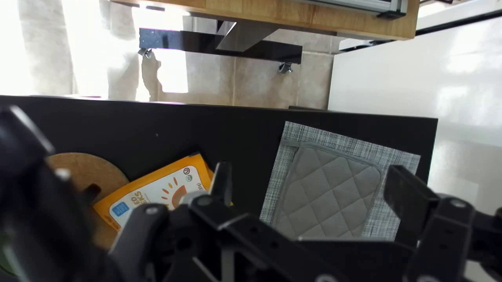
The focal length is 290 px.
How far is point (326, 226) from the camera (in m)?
0.597
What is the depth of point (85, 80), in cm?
117.9
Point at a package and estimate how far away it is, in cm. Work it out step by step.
Position in the image: (183, 177)
Edges: (102, 219), (208, 169)
Apparent size = √((208 − 102)² + (219 − 169)²) = 117 px
True size ≈ 19.5 cm
Depth = focal length × true size / apparent size = 290 × 19.5 / 117 = 48.3 cm
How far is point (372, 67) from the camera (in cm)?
114.4
